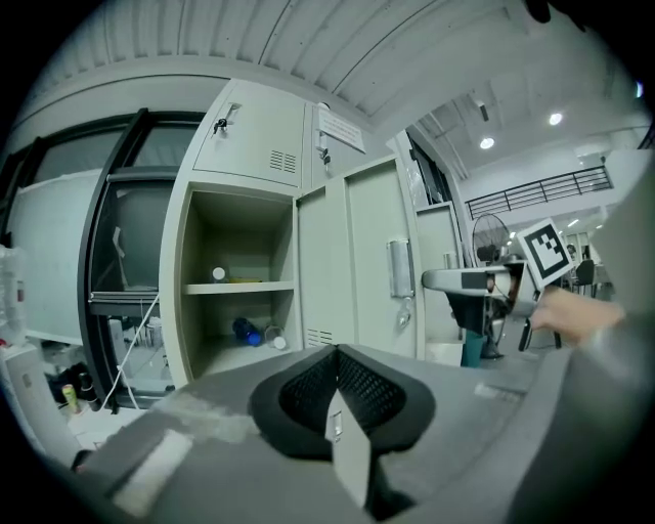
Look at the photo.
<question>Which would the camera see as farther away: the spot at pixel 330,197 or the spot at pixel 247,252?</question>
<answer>The spot at pixel 247,252</answer>
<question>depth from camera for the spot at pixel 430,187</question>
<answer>310 centimetres</answer>
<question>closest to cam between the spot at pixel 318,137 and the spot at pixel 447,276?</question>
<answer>The spot at pixel 447,276</answer>
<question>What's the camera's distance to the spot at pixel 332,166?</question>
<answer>44 centimetres</answer>
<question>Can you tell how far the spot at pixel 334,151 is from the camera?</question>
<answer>45 centimetres</answer>
